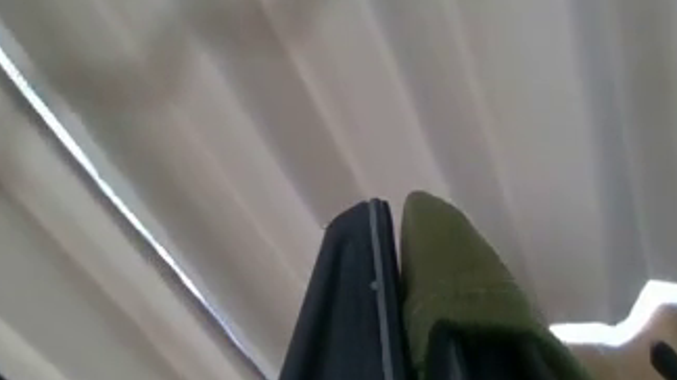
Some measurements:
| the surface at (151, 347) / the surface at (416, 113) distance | 0.468 meters |
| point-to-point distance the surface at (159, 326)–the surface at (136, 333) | 0.031 meters |
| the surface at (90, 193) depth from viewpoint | 0.778 meters |
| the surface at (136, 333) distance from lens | 0.885 meters |
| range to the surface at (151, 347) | 0.905 meters |
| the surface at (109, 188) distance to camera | 0.769 meters |
